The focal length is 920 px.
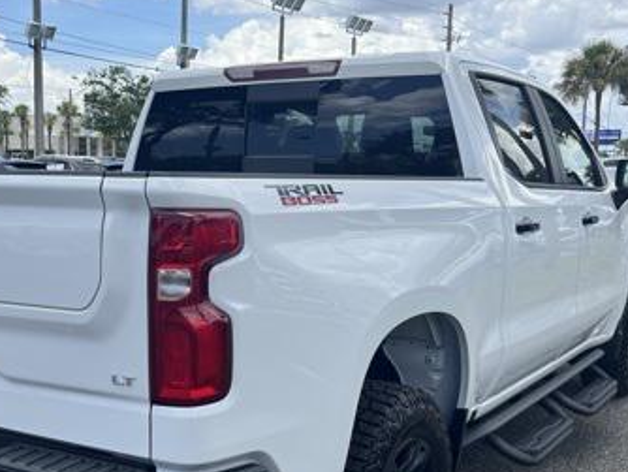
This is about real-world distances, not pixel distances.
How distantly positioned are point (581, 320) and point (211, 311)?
126 inches

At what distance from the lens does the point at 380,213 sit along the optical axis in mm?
2821

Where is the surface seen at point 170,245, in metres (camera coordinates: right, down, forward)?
(-0.34, 0.02, 2.13)

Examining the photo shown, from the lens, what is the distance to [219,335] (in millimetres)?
2159

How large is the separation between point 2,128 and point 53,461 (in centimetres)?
7698

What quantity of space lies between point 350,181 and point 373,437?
0.77m

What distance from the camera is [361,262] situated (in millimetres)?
2687

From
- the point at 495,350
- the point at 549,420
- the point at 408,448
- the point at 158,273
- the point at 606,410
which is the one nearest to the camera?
the point at 158,273

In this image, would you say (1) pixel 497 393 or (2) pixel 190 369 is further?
(1) pixel 497 393

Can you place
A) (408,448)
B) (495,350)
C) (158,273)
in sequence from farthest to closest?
(495,350)
(408,448)
(158,273)

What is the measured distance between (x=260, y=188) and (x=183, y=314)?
40cm

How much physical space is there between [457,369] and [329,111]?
4.17 feet

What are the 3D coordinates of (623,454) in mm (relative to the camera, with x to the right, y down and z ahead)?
(1665, 1186, 5086)

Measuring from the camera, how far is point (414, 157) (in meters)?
3.88

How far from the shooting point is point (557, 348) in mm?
4701

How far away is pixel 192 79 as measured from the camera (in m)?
4.44

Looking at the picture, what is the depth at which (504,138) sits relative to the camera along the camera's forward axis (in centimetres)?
411

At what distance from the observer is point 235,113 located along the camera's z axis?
4.26m

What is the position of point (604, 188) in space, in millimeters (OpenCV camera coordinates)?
(1595, -249, 5330)

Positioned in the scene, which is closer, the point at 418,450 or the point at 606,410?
the point at 418,450

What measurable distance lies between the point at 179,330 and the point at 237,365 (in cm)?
18

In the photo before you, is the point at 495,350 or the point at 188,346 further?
the point at 495,350

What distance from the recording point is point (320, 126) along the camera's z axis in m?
4.08
